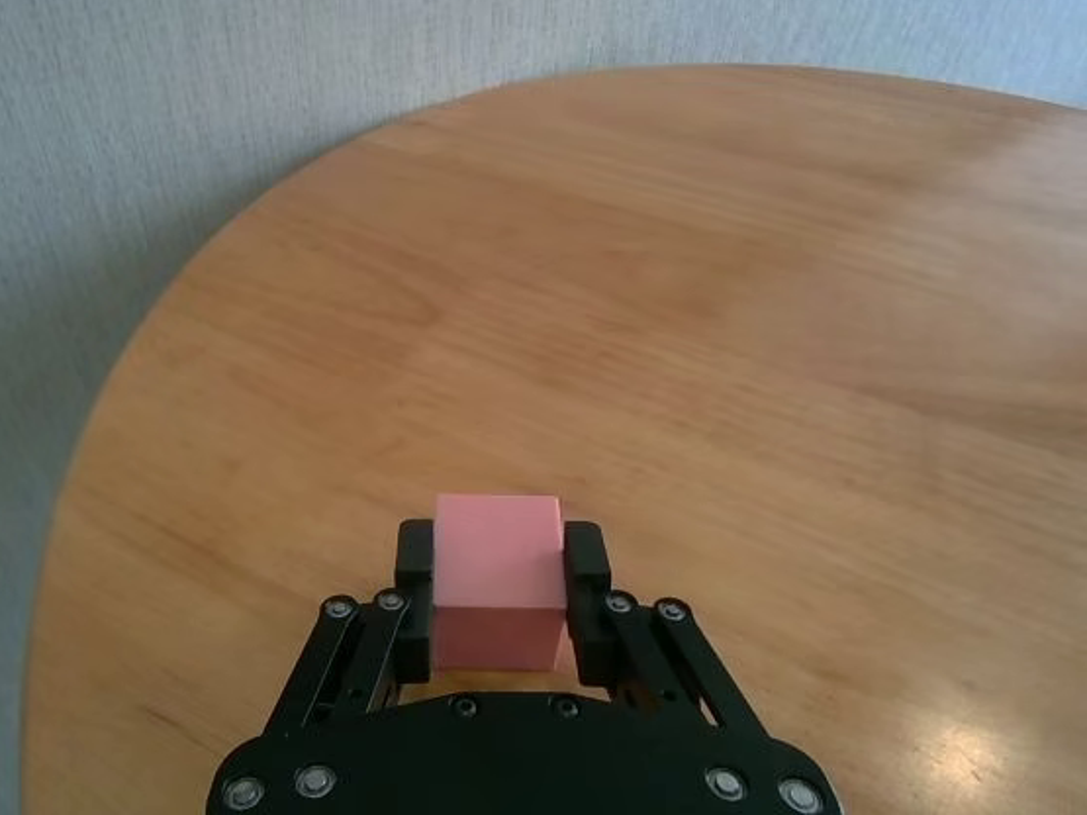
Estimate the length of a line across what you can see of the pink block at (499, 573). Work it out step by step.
Physical size ≈ 4.0 cm
Edges: (499, 496), (499, 669)
Size in the image = 669 − 496 = 173 px
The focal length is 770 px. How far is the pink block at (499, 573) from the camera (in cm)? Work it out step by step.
Distance = focal length × physical size / size in the image = 770 × 4.0 / 173 = 17.8 cm
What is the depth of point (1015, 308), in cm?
29.8
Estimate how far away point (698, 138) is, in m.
0.402
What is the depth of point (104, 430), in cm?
24.5
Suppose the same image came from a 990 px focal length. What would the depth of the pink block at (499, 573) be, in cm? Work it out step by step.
Distance = focal length × physical size / size in the image = 990 × 4.0 / 173 = 22.9 cm
